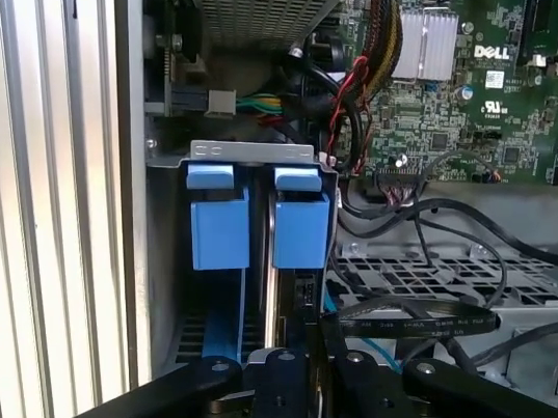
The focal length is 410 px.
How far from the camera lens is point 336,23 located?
0.262 meters

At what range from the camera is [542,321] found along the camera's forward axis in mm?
238

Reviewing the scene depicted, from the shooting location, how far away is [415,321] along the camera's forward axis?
0.607 feet

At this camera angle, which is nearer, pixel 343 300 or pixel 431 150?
pixel 343 300

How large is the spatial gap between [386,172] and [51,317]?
0.275 metres

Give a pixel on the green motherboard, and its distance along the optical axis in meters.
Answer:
(466,87), 0.280 meters

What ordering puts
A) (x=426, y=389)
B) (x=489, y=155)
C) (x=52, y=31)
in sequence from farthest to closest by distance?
1. (x=489, y=155)
2. (x=52, y=31)
3. (x=426, y=389)

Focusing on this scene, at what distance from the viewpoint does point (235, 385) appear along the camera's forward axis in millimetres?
100

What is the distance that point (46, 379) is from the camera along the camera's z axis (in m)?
0.323

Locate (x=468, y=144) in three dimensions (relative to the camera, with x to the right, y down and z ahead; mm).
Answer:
(137, -47, 297)

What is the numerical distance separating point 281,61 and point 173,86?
0.378 feet

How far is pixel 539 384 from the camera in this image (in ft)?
0.725

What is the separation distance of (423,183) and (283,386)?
0.242 meters

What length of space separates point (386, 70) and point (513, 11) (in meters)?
0.136

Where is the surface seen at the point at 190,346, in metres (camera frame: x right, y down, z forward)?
(-0.048, 0.076, 0.225)

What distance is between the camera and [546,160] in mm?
309

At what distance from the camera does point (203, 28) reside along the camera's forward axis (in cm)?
18.4

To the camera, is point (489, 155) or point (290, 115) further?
point (489, 155)

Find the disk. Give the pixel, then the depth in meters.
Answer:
(301, 223), 0.153 meters

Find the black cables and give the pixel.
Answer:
(434, 314)
